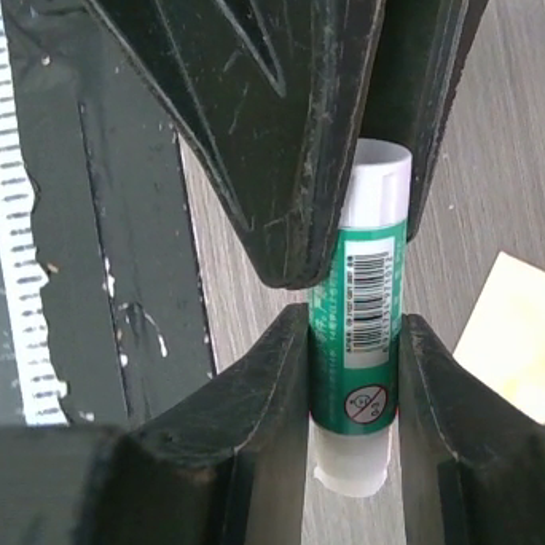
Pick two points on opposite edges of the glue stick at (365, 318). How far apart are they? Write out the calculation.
Real size ≈ 1.8 cm
Edges: (310, 315), (400, 320)
Size in pixels = √((400 - 310)² + (320 - 315)²) = 90 px
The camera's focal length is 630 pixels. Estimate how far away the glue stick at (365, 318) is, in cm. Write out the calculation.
Depth = focal length × real size / size in pixels = 630 × 1.8 / 90 = 12.6 cm
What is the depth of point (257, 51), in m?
0.10
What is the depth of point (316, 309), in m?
0.12
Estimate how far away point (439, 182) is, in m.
0.42
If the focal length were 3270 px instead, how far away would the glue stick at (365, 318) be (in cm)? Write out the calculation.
Depth = focal length × real size / size in pixels = 3270 × 1.8 / 90 = 65.4 cm
